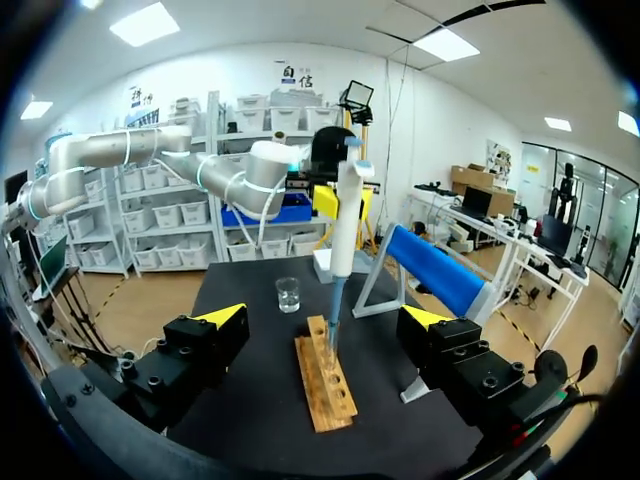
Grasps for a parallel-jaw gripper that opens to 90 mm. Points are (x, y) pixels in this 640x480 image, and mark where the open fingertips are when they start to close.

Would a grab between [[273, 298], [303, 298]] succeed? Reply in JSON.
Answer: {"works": true}

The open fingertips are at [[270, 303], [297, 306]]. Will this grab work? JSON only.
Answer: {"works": false, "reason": "misses"}

